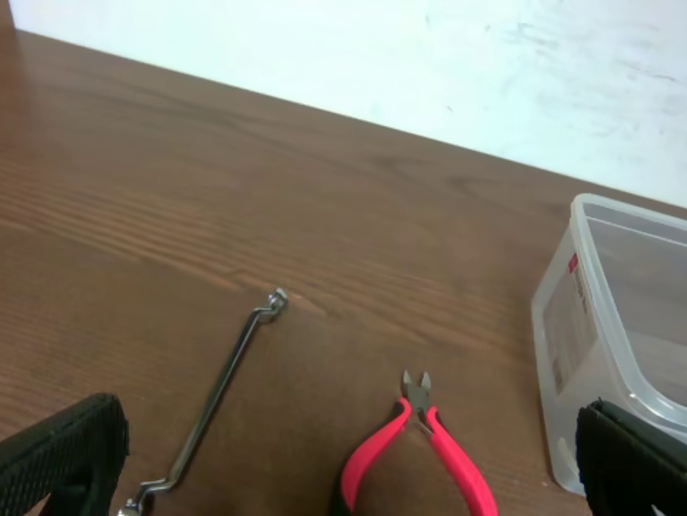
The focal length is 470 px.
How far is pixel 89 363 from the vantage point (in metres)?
0.268

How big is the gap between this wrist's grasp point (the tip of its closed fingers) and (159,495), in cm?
17.4

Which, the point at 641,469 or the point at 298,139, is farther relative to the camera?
the point at 298,139

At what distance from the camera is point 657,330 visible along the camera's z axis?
1.215 feet

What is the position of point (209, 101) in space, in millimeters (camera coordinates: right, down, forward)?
(-159, -187, 557)

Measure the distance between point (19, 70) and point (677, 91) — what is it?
0.730m

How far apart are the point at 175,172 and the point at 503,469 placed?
359 millimetres

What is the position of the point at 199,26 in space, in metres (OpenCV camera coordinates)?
(-0.170, -0.274, 0.553)

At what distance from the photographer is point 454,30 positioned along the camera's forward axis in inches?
19.62

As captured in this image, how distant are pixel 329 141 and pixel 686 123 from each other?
1.319ft

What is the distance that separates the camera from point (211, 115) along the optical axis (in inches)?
20.83

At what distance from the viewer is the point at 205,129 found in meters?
0.504

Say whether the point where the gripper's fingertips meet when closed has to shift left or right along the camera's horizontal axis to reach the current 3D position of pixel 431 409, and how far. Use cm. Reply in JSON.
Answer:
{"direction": "right", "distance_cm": 5.1}

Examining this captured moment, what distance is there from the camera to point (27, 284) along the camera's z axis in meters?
0.303

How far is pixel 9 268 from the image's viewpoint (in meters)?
0.310

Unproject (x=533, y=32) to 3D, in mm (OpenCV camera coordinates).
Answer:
(201, -239, 485)

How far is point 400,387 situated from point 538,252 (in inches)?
8.87

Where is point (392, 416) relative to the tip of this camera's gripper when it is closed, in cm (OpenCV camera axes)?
(2.8, 6.1, 18.2)

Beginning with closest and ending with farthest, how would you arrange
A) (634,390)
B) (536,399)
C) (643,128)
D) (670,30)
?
(634,390)
(536,399)
(670,30)
(643,128)

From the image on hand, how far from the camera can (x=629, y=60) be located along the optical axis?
19.04 inches

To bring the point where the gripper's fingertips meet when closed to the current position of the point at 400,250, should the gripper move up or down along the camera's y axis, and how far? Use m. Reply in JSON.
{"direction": "up", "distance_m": 0.041}

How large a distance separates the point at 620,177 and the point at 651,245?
0.265 metres

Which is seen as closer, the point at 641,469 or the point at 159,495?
the point at 641,469

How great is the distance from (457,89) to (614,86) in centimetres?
17.0

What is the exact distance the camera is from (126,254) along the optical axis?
0.339 metres

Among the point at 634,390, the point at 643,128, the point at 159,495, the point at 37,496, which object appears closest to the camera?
the point at 37,496

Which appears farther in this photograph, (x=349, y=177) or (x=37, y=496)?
(x=349, y=177)
